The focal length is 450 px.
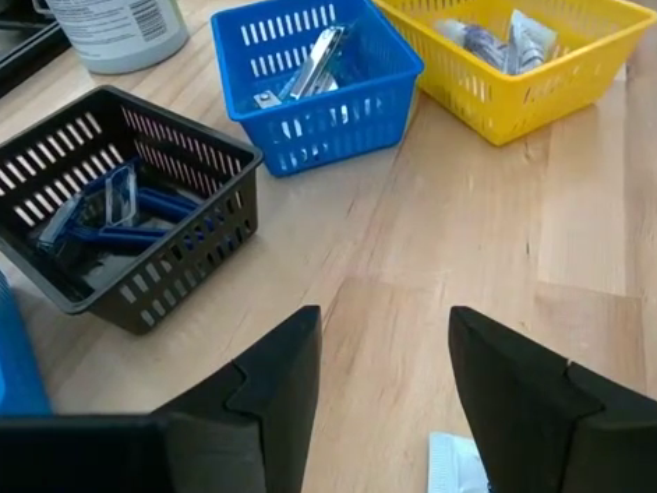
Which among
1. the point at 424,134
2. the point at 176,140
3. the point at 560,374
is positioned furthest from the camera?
the point at 424,134

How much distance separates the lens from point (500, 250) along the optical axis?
0.232 meters

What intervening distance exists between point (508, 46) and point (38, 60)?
17.44 inches

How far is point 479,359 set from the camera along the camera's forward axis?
8.5 cm

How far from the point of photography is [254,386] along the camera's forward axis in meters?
0.068

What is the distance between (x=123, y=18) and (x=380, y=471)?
40.8 centimetres

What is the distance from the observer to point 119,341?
0.232 metres

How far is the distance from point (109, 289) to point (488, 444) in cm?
15.8

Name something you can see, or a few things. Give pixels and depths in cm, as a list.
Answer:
- yellow basket (553,80): 25.3 cm

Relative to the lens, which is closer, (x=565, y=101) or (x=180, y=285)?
(x=180, y=285)

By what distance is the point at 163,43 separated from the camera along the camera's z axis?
1.390 feet

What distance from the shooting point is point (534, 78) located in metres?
0.245

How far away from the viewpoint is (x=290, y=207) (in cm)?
27.7

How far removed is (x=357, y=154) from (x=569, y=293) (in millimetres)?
153

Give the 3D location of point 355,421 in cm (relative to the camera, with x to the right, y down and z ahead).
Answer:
(1.1, 7.3, 18.7)

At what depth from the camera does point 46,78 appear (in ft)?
1.461

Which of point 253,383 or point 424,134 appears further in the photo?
point 424,134

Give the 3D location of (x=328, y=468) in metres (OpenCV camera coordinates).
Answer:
(0.000, 0.088, 0.177)
